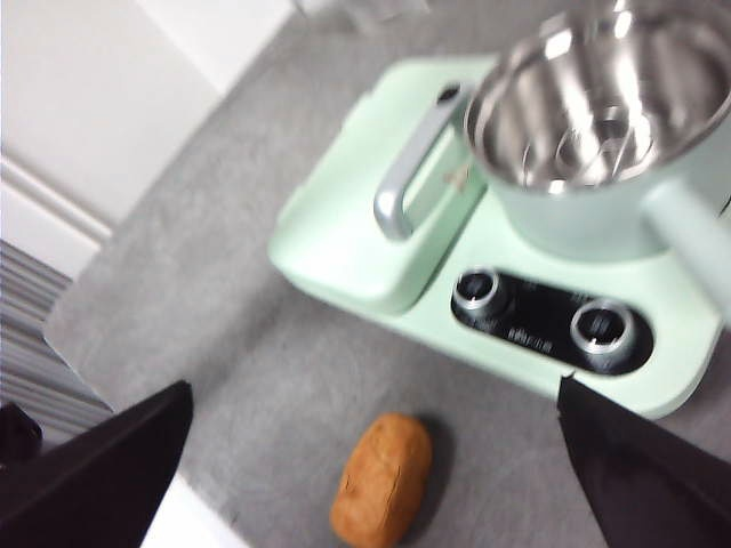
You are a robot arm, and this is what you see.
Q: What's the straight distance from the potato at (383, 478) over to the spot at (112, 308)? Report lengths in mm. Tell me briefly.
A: Estimated: 535 millimetres.
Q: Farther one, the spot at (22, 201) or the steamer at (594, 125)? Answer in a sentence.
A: The farther one is the spot at (22, 201).
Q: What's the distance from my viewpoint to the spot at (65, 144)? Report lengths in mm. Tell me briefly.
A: Maybe 1360 millimetres.
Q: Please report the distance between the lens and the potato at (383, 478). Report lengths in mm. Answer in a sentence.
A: It's 347 millimetres away.
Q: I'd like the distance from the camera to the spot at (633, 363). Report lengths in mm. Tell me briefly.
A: Around 295 millimetres.
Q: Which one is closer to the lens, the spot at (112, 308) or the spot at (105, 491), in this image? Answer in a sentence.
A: The spot at (105, 491) sits closer.
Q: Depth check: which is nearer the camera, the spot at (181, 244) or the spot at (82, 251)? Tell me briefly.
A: The spot at (181, 244), it seems.
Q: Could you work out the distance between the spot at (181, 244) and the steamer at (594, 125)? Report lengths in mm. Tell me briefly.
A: 563 millimetres or so.
